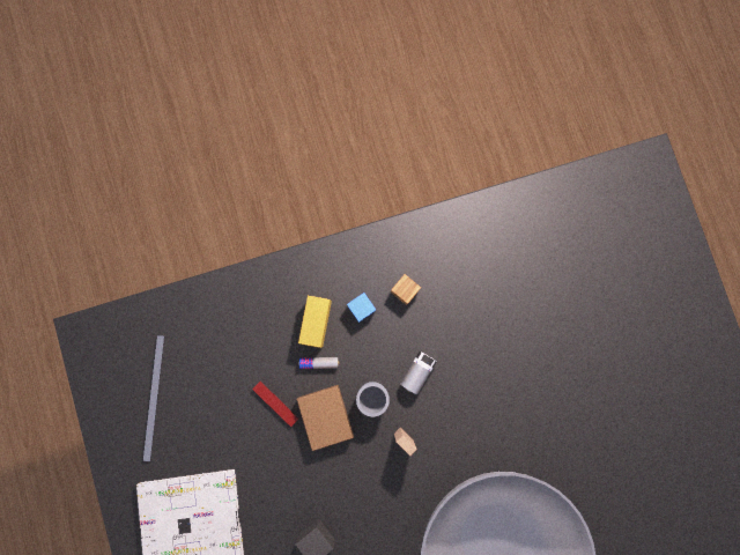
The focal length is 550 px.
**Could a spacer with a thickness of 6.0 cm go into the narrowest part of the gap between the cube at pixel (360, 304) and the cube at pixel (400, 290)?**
No.

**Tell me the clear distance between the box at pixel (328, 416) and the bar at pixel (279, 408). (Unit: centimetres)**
About 0.8 cm.

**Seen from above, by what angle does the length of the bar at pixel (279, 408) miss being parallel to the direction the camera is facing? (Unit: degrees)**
About 48 degrees.

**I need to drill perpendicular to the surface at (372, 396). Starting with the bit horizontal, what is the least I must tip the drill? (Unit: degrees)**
About 90 degrees.

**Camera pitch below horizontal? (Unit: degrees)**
About 84 degrees.

